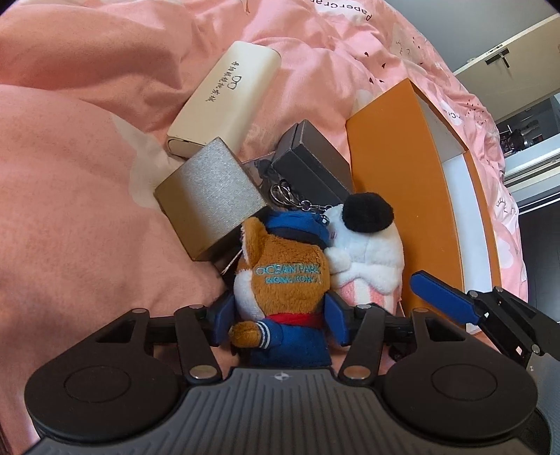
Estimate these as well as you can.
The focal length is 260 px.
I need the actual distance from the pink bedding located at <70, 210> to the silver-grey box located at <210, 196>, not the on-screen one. The pink bedding located at <70, 210> and the silver-grey box located at <210, 196> sit about 9 cm from each other.
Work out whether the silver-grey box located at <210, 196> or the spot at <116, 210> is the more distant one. Checking the silver-grey box located at <210, 196> against the spot at <116, 210>, the farther from the camera turns out to be the silver-grey box located at <210, 196>.
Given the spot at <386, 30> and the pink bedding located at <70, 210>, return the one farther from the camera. Measured from the camera, the farther of the spot at <386, 30> and the pink bedding located at <70, 210> is the spot at <386, 30>.
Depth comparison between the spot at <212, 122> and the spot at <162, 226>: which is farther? Of the spot at <212, 122> and the spot at <162, 226>, the camera is farther from the spot at <212, 122>.
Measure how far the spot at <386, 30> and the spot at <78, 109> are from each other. Taking depth into account, the spot at <386, 30> and the spot at <78, 109> are 76 cm apart.
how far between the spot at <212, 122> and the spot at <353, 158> The estimated distance from the spot at <353, 158> to the spot at <212, 122> is 19 cm.
